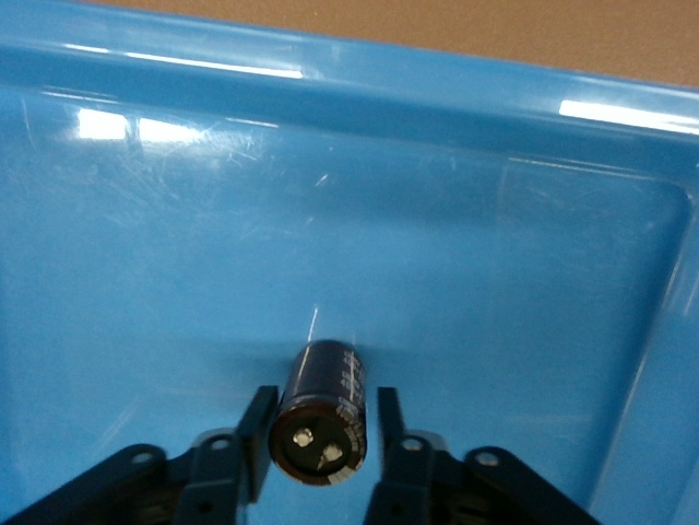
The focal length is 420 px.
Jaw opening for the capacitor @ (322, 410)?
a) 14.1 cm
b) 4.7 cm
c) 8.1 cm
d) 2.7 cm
d) 2.7 cm

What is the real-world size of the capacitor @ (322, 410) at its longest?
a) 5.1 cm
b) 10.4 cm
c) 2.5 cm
a) 5.1 cm

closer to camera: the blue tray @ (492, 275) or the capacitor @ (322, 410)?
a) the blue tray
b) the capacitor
b) the capacitor

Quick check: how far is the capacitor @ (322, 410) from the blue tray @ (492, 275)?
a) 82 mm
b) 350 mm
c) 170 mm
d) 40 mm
a) 82 mm

